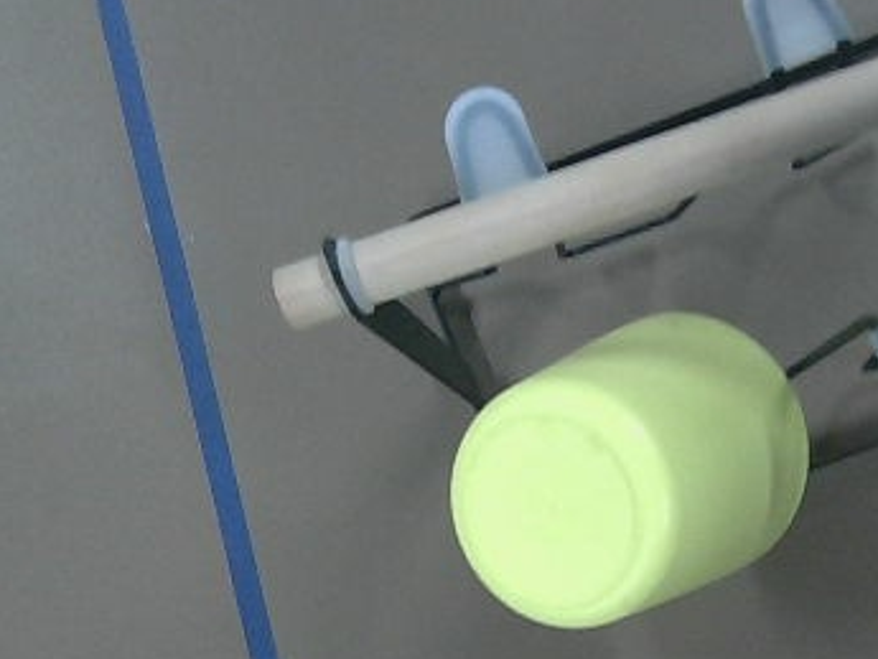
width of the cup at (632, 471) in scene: 2.4 inches
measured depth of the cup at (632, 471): 10.1 inches
